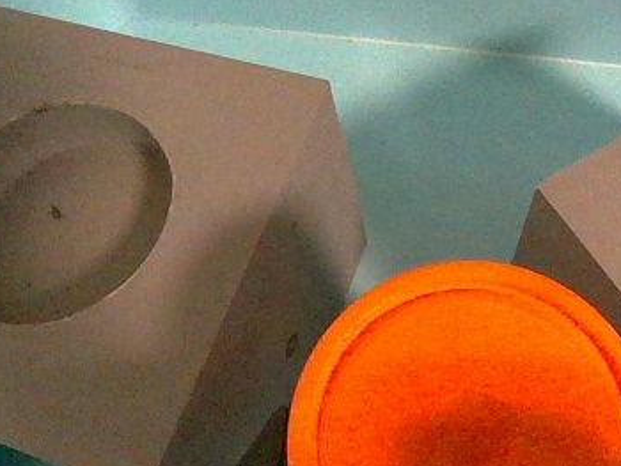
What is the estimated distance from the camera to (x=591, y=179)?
141mm

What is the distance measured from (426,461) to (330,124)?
9.7 centimetres

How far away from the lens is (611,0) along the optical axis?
0.739ft

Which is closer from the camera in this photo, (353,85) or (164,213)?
(164,213)

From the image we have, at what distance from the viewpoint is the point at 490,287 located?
90mm

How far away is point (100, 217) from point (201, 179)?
0.03 meters

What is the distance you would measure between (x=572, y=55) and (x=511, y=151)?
45mm

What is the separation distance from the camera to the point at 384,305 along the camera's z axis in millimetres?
91

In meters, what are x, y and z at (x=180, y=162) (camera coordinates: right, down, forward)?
(-0.027, -0.015, 0.154)

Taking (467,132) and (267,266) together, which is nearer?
(267,266)

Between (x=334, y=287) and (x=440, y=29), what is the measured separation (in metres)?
0.11

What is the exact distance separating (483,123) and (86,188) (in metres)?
0.14

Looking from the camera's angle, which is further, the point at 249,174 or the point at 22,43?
the point at 22,43

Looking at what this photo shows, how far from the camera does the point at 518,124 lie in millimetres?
244

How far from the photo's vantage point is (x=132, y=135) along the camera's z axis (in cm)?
16.5

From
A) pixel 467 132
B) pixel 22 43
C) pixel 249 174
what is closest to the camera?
pixel 249 174

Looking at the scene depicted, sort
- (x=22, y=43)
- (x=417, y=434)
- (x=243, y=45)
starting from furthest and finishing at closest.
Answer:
(x=243, y=45), (x=22, y=43), (x=417, y=434)

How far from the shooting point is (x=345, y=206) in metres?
0.19

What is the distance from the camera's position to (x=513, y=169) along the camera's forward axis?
0.24 metres

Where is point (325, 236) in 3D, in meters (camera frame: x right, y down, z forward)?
(0.004, 0.001, 0.183)

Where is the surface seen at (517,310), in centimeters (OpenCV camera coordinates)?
(2.7, 1.0, 9.0)

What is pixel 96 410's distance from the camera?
0.13 meters

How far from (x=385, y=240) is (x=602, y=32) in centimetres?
10.5
